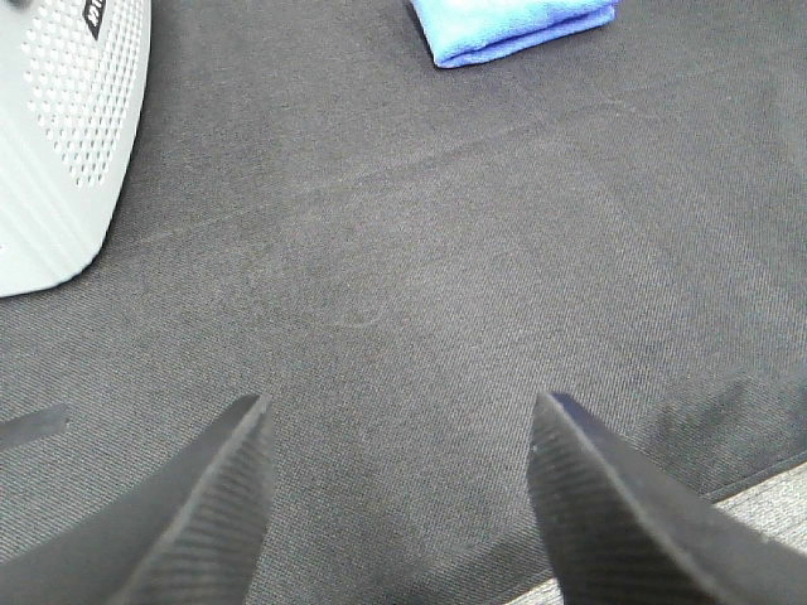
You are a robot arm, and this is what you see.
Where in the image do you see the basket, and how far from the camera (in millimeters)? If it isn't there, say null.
<62, 139>, 353 mm
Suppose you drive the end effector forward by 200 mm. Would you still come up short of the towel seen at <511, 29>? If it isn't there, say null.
yes
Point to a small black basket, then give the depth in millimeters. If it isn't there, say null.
null
